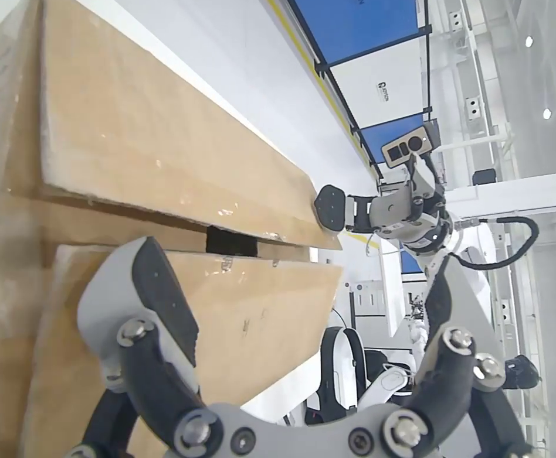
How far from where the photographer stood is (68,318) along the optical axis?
0.11 meters

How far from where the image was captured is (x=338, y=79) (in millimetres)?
3154

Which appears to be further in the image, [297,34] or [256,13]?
[297,34]

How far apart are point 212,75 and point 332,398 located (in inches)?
79.53

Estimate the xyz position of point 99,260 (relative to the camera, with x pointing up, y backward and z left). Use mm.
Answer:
(-12, -113, 70)

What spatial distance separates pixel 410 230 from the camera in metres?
0.31

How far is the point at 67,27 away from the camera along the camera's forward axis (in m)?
0.13

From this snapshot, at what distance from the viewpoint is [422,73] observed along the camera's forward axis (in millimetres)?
3022

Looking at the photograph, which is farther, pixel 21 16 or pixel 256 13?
pixel 256 13

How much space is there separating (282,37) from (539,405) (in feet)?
24.58

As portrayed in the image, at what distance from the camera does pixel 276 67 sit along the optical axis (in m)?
2.22

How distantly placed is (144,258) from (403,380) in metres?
2.07

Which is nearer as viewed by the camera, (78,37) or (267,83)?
(78,37)

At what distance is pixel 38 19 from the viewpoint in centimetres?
12.5

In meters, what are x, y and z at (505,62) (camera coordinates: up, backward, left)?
(3.404, -5.204, -4.562)

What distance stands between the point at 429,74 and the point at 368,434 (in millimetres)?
3847

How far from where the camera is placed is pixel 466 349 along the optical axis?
0.231 feet

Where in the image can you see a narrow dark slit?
(226, 241)
